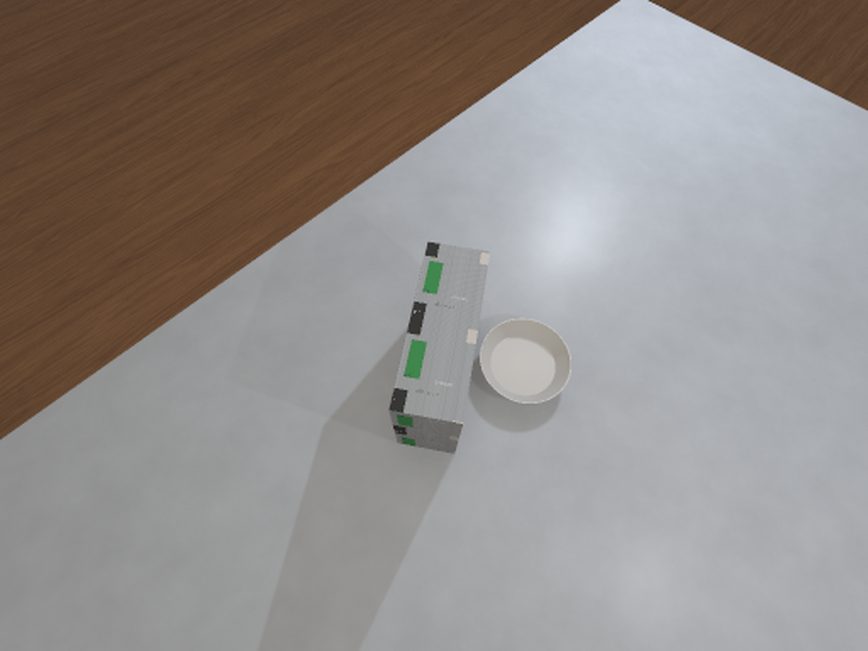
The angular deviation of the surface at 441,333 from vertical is 90 degrees.
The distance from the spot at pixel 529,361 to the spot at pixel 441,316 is 7.3 inches.
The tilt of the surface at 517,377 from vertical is 90 degrees.
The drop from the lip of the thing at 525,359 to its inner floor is 0.7 inches.
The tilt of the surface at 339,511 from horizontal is 0 degrees.
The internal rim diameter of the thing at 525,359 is 4.5 inches.
